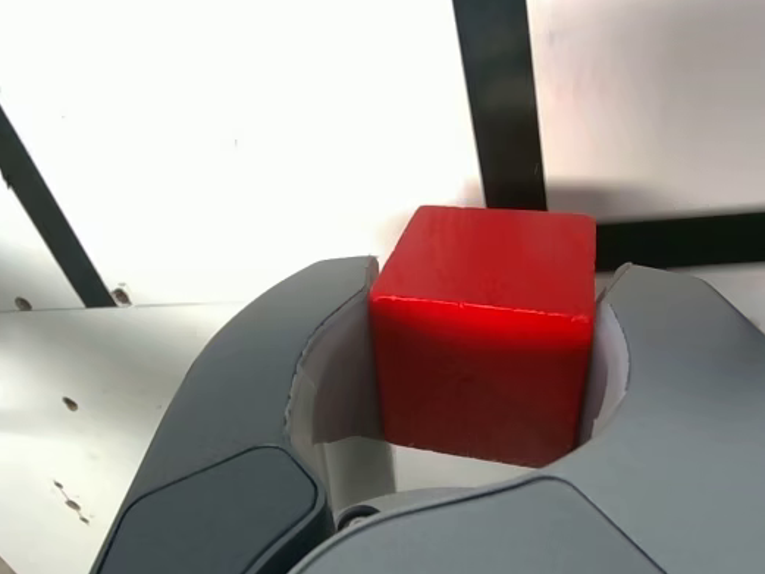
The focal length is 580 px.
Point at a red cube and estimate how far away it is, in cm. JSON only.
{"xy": [480, 292], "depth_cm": 10.3}
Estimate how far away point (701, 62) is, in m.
0.137
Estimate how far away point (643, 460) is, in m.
0.063
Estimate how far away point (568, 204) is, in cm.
16.7
